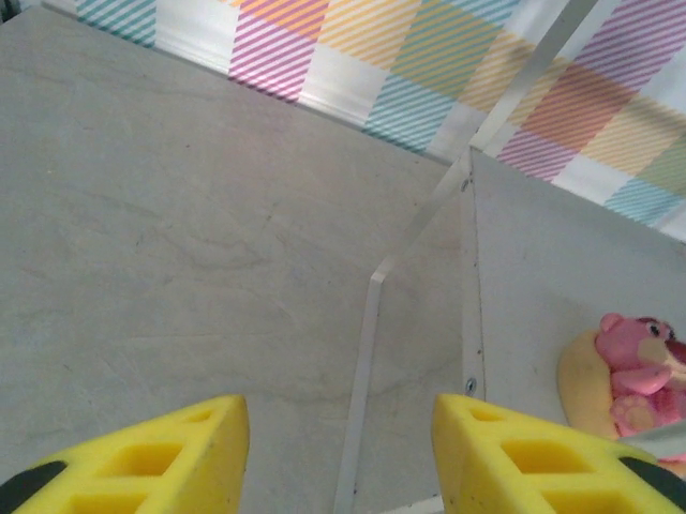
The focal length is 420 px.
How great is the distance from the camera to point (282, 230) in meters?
0.390

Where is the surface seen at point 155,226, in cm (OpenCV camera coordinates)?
(-14.9, -2.6, 34.6)

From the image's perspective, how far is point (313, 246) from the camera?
39.2cm

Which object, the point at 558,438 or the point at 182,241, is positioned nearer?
the point at 558,438

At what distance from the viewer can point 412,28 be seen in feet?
1.446

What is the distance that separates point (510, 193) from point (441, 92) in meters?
0.283

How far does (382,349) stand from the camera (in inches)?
13.87

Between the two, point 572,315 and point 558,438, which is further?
point 572,315

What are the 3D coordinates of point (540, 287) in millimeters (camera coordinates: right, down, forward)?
(103, 15, 212)

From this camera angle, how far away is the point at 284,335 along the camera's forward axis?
32.9 cm

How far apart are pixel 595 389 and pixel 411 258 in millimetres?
272

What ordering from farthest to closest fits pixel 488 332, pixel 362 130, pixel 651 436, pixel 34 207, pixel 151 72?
pixel 362 130 > pixel 151 72 > pixel 34 207 > pixel 488 332 > pixel 651 436

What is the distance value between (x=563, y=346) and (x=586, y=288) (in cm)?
5.0

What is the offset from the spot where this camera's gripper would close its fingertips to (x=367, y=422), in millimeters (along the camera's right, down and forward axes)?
(22, 87, 219)

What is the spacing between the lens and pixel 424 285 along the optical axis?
1.351 ft

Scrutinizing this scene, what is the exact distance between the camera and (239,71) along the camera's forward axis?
49.8 cm

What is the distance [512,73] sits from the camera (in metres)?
0.463

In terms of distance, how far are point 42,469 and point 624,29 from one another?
0.553 meters

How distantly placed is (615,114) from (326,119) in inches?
13.36

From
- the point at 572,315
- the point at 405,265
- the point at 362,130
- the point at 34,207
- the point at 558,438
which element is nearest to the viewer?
the point at 558,438

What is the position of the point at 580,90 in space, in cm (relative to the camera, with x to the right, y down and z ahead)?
(27.4, -18.9, 46.9)

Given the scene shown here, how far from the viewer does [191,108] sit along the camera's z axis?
44.4 cm

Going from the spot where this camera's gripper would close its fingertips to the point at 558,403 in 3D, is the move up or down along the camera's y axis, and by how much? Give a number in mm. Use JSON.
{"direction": "down", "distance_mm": 25}

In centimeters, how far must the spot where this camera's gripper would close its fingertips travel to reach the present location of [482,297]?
12.3

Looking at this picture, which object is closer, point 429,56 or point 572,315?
point 572,315

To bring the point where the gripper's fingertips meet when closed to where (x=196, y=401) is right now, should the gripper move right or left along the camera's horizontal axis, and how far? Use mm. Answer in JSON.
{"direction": "left", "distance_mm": 94}

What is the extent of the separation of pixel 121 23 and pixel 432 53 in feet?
1.148
